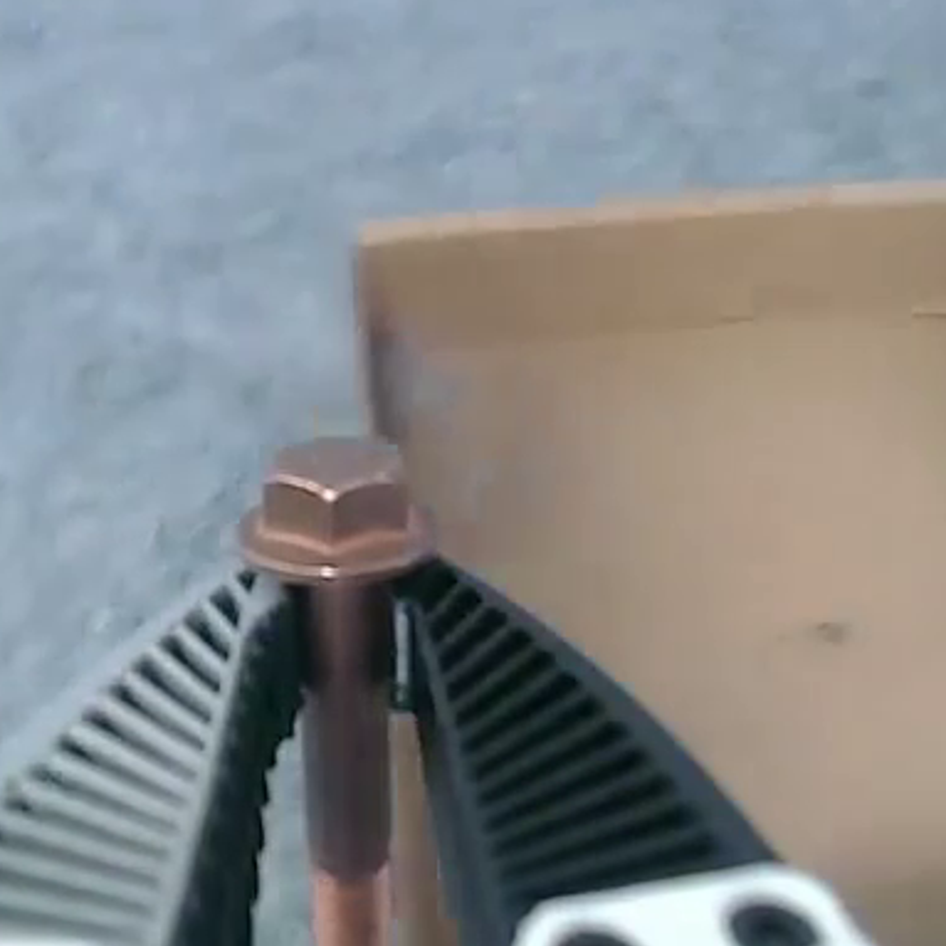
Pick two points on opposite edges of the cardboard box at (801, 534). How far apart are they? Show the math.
Real span ≈ 13.9 cm
Endpoints: (774, 194), (829, 878)
Apparent span = √((829 - 774)² + (878 - 194)²) = 686 px
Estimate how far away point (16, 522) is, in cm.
24.6
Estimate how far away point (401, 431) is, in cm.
25.2
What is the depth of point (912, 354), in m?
0.27
